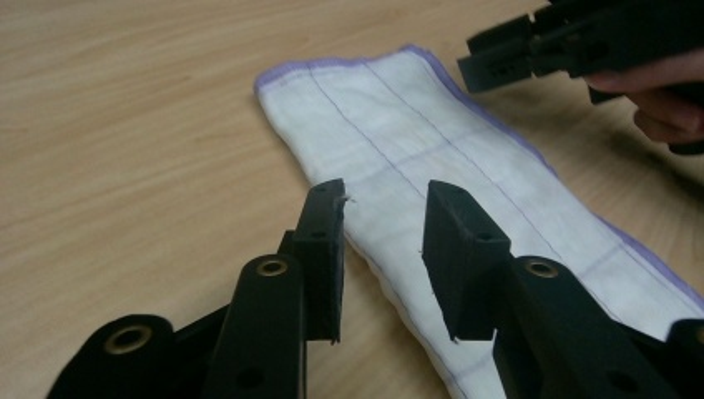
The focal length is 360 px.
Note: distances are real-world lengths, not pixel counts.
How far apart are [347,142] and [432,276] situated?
0.122 m

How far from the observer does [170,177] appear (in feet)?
0.604

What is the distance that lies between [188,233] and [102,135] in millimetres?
86

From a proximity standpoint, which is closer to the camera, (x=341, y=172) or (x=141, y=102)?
(x=341, y=172)

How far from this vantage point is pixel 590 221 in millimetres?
196

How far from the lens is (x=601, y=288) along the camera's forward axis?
0.562 feet

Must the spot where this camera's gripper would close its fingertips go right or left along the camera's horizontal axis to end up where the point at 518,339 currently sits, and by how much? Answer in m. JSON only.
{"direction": "right", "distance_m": 0.022}

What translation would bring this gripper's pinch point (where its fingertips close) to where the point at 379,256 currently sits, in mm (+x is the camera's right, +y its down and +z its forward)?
(3, 19, 52)

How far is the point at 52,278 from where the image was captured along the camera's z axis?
145 millimetres

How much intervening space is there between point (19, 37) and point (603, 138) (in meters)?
0.406

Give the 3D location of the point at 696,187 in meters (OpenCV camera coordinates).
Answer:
(0.222, -0.008, 0.231)

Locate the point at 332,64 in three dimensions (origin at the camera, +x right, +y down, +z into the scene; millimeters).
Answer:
(-13, -90, 239)

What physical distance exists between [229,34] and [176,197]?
16.0 centimetres

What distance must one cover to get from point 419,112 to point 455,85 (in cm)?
4.3

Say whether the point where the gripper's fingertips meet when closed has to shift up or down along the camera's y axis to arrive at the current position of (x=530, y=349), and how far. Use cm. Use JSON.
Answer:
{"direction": "down", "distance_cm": 2.0}

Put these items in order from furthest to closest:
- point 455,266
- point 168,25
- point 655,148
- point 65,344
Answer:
point 168,25 → point 655,148 → point 65,344 → point 455,266

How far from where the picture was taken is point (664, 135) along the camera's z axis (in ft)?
0.687

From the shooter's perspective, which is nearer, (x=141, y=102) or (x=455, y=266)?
(x=455, y=266)

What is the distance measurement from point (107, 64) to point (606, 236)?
320mm

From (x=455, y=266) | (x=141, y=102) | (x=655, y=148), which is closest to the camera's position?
(x=455, y=266)

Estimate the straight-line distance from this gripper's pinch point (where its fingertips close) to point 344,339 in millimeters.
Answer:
59

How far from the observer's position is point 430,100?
0.244m

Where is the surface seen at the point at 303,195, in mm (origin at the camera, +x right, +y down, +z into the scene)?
(-25, -2, 187)

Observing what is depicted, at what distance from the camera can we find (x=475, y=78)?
0.740ft

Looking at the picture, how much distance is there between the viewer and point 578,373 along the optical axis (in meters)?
0.048

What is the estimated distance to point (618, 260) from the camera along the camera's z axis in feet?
0.596
